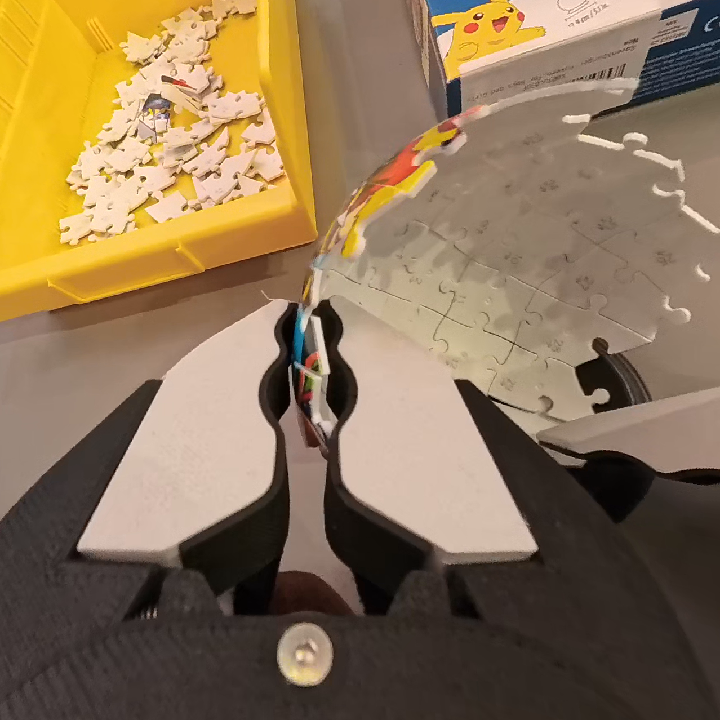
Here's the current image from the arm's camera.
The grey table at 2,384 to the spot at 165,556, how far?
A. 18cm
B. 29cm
B
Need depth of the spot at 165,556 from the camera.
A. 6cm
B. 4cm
A
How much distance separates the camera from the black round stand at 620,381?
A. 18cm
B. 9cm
A
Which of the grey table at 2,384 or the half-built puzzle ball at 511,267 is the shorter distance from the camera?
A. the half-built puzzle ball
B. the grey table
A
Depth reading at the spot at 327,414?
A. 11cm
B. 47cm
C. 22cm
A
